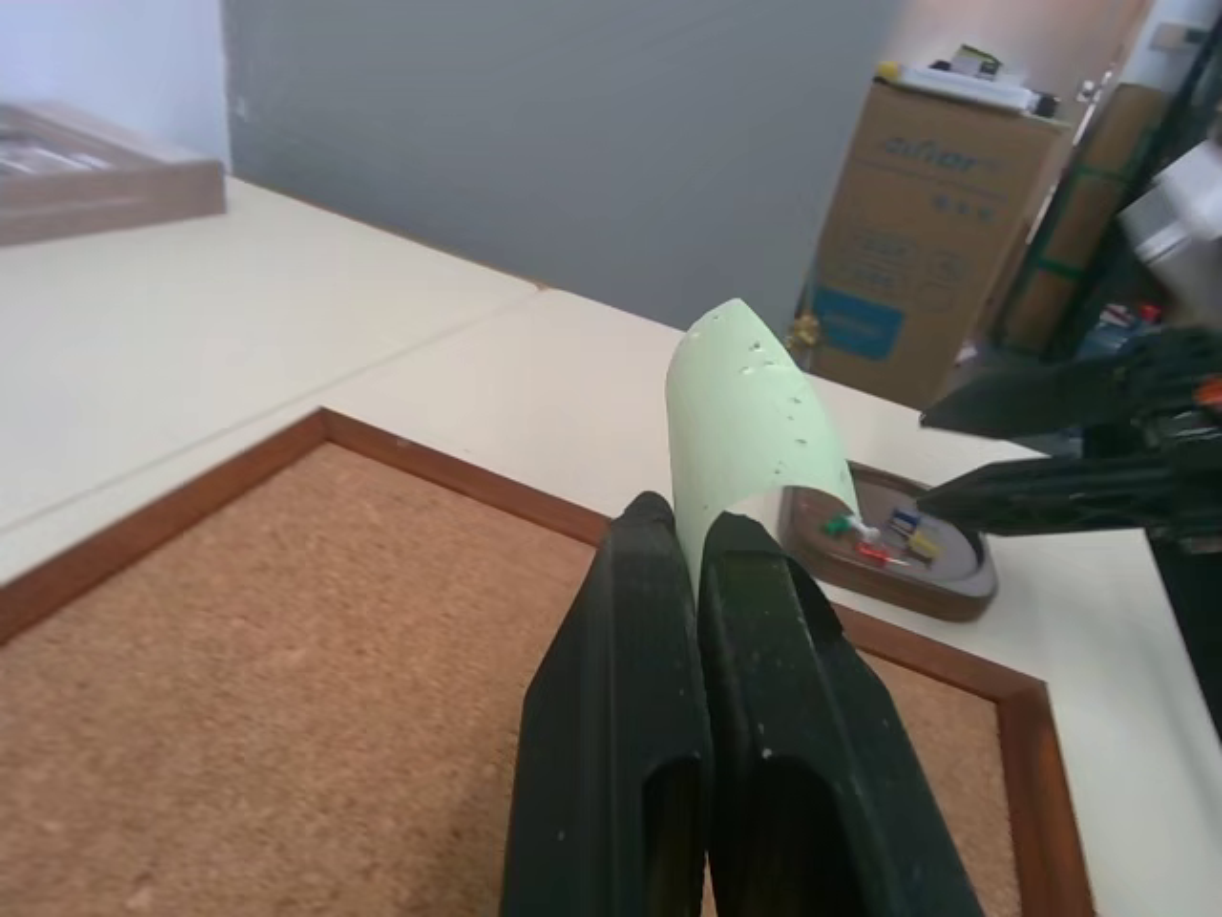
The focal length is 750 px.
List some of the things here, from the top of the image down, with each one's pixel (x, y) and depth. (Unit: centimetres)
- cardboard box: [65, 170]; 44.7 cm
- push pin: [905, 524]; 33.3 cm
- push pin: [919, 545]; 32.1 cm
- brown plastic tray: [961, 581]; 30.2 cm
- cork board: [306, 698]; 19.4 cm

